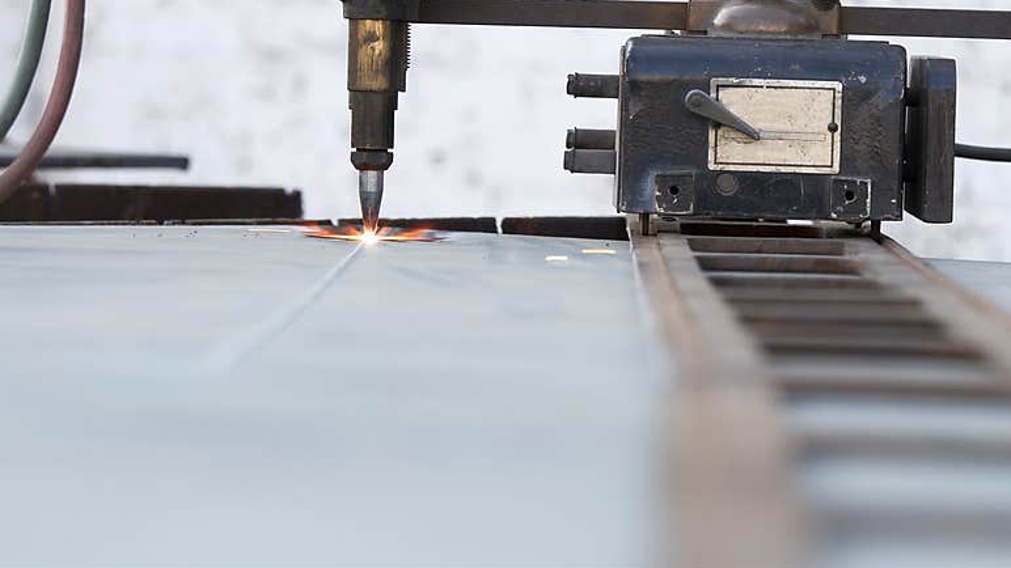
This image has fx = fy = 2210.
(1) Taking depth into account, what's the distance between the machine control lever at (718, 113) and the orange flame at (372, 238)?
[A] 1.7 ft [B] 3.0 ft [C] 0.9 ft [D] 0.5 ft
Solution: [C] 0.9 ft
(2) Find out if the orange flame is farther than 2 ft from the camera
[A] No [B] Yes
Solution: [B] Yes
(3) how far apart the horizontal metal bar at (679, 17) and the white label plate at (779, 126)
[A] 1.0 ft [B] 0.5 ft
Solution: [B] 0.5 ft
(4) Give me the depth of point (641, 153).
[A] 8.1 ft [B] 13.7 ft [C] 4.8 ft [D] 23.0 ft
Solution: [C] 4.8 ft
